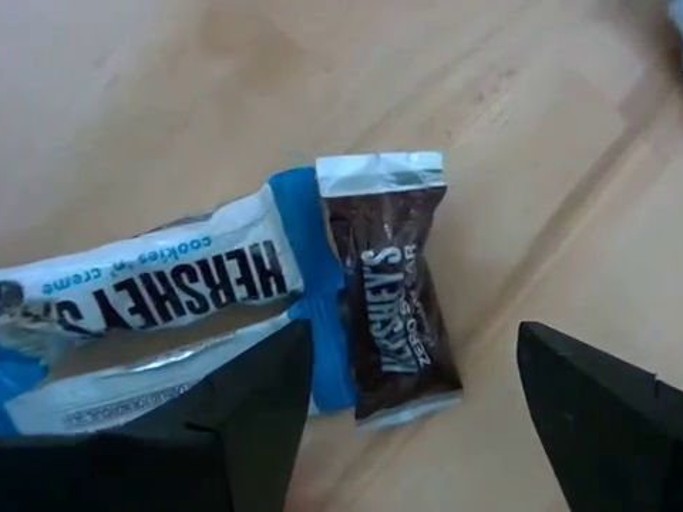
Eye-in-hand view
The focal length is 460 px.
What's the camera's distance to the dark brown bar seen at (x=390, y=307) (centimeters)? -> Roughly 11.4 cm from the viewpoint.
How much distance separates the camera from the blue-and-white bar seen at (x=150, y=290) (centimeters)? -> The camera is 11.3 cm from the blue-and-white bar seen at (x=150, y=290).
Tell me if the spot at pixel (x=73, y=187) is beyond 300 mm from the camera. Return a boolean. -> False
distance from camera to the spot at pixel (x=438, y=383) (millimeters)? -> It's 123 mm away.
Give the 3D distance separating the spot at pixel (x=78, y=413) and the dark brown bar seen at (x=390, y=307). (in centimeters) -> I get 7.9 cm.
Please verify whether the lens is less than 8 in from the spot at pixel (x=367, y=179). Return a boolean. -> True
